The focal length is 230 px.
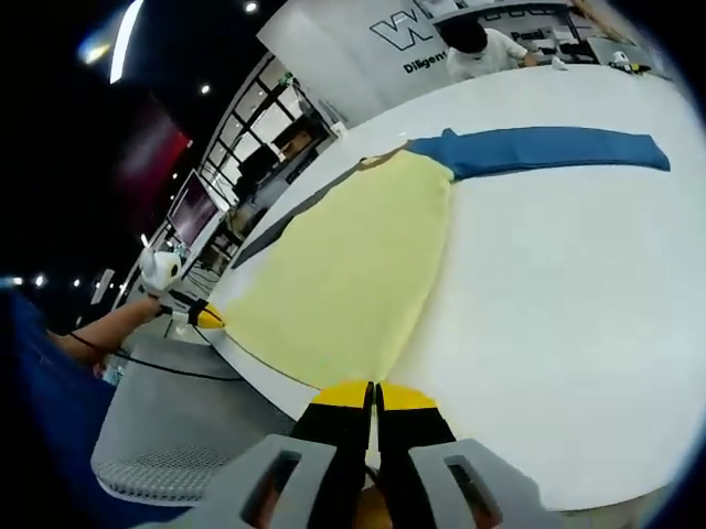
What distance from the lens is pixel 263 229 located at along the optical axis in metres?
0.67

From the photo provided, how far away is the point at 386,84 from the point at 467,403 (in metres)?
2.85

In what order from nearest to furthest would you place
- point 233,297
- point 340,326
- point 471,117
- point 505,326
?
point 505,326
point 340,326
point 471,117
point 233,297

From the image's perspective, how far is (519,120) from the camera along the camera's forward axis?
0.25m

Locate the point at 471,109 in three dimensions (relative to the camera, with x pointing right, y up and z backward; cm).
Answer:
(24.6, 38.0, -38.9)

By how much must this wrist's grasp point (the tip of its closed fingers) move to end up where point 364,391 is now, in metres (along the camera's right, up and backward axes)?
(-0.011, 0.004, 0.032)

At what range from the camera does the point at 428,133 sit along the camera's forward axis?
1.344ft

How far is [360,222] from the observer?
307mm

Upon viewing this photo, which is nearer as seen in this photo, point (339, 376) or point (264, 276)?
point (339, 376)

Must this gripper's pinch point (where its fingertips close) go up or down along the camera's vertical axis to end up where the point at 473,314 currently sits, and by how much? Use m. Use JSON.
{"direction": "up", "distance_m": 0.030}

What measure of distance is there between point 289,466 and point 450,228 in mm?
210

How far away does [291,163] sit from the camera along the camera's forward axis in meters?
2.18

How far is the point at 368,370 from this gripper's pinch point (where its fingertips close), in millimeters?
35

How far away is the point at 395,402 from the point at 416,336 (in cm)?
7.5

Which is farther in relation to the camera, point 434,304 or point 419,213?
point 419,213

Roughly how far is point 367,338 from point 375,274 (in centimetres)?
6.7

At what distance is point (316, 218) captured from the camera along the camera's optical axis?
16.10 inches

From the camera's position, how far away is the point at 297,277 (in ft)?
1.04

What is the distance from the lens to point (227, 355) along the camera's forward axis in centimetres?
31.4

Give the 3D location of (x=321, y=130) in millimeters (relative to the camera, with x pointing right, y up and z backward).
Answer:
(-501, 1729, -2350)

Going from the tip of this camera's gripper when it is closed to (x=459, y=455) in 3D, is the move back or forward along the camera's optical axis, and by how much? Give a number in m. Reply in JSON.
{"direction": "back", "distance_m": 0.080}

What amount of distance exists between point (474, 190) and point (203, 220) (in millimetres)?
1007

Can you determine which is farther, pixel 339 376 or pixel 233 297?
pixel 233 297

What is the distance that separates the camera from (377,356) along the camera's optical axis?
164 millimetres

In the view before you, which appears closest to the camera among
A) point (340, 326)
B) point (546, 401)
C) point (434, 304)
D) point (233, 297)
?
point (546, 401)

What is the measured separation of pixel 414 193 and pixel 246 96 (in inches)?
176.51

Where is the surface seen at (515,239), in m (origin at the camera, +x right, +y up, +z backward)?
(0.118, 0.028, -0.153)
